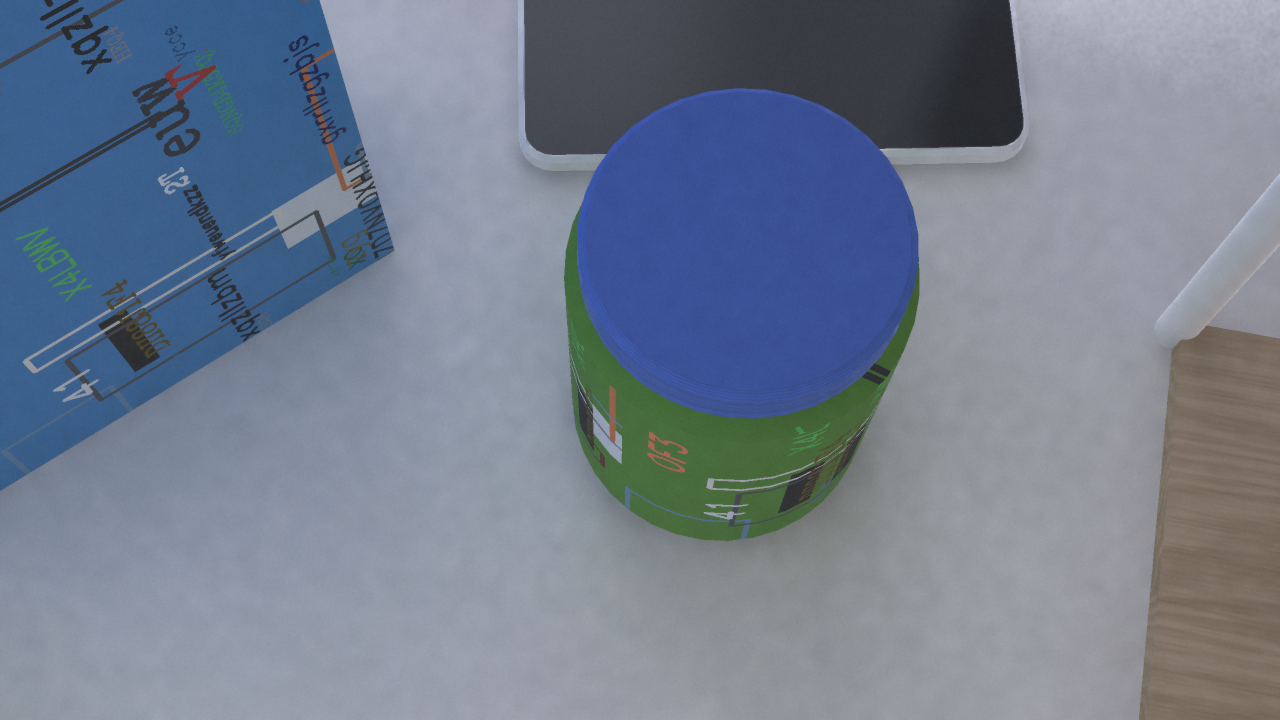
[request] what is distance of the jar at pixel (736, 309) to the camera
Roughly is fine.
[reply] Roughly 36 cm.
[request] I need the actual distance from the jar at pixel (736, 309) to point (805, 145), not the on-screen one. Roughly is fine.
[reply] Roughly 4 cm.
[request] Can you measure point (680, 225) to point (85, 418)? Roughly is fine.
[reply] Roughly 19 cm.
[request] Figure out whether point (85, 418) or point (166, 13) is nearer the camera.
[reply] Point (166, 13).
[request] What is the distance between the camera and point (680, 225)? Roughly is fine.
[reply] Roughly 37 cm.
[request] What depth would a depth sensor at the camera report for point (805, 145)? Roughly is fine.
[reply] Roughly 38 cm.
